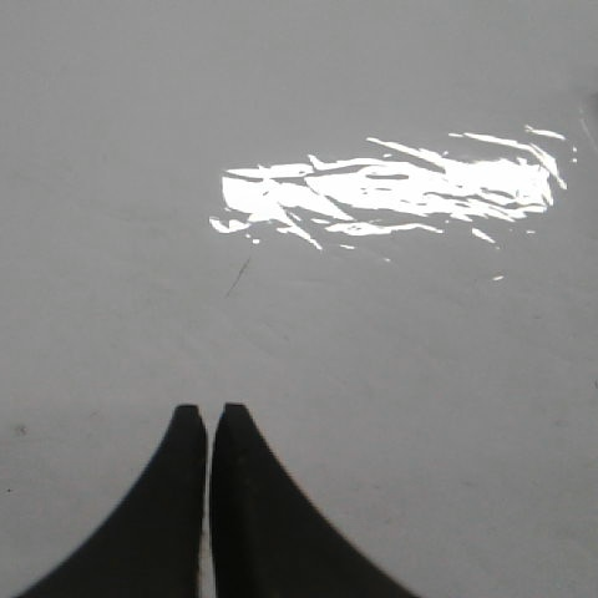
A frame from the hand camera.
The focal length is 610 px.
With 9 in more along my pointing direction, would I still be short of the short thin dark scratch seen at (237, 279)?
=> No
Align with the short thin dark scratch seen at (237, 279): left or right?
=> Right
